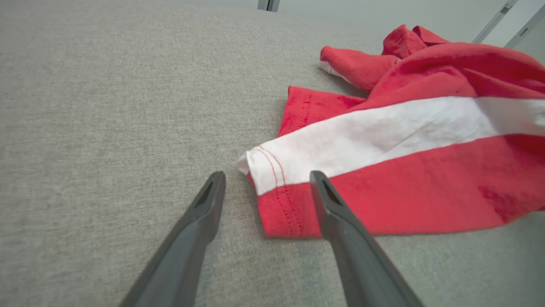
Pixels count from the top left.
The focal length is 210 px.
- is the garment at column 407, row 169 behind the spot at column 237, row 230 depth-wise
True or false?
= true
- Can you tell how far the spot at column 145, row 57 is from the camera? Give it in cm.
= 17
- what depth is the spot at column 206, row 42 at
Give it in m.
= 0.21
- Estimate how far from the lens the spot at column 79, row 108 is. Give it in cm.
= 12
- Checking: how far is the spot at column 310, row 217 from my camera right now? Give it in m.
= 0.12
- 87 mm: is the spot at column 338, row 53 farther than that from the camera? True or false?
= true
